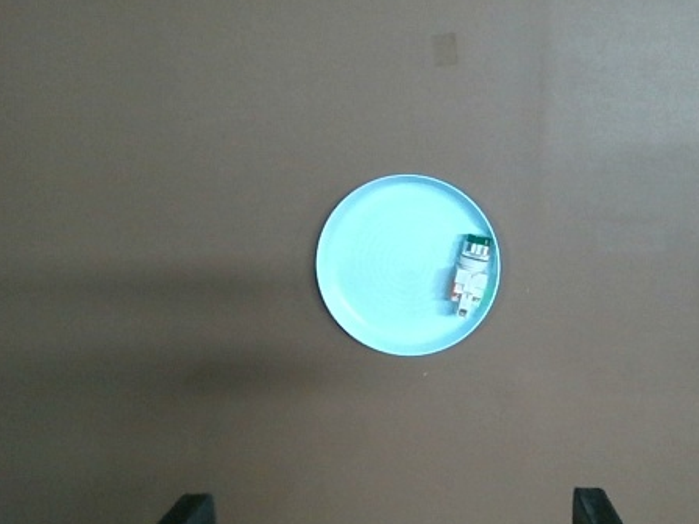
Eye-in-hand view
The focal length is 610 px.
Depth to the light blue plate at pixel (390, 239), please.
Approx. 618 mm.
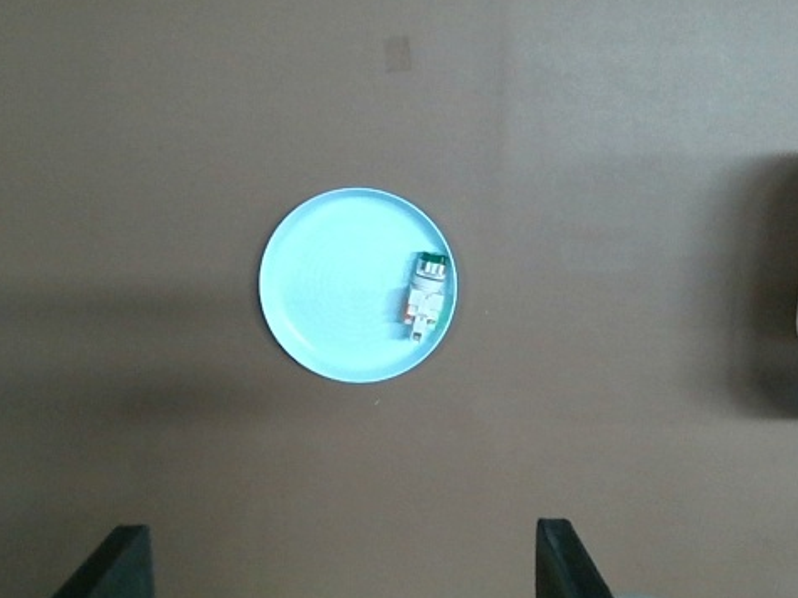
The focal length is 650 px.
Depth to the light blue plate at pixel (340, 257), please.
Approx. 619 mm.
